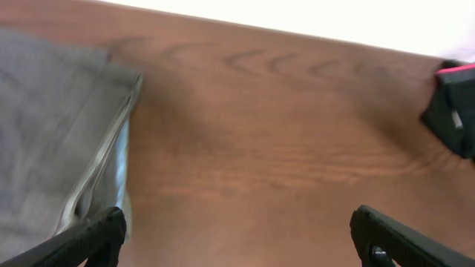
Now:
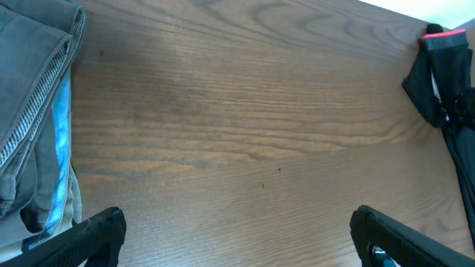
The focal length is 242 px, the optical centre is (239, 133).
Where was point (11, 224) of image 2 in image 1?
hidden
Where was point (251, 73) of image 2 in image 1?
[270, 113]
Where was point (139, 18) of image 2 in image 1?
[179, 75]
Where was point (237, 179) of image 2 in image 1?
[259, 205]
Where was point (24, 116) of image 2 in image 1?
[100, 148]
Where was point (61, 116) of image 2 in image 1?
[121, 150]
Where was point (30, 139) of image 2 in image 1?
[102, 164]
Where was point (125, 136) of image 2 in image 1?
[166, 166]
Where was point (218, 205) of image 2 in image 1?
[242, 228]
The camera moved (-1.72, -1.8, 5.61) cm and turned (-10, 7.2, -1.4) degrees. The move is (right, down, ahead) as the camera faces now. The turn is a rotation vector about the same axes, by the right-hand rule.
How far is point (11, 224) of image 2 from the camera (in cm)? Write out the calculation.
In image 1: hidden, so can't triangulate
Estimated depth ≈ 17.8 cm
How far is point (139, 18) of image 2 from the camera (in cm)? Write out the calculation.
In image 1: (179, 75)
Lens distortion: small
Without the rotation = (179, 75) rotated by (10, -7.2, 1.4) degrees = (143, 22)
Disparity in x = 143 - 139 = 4 px, too small to triangulate
Estimated depth ≈ 31.9 cm
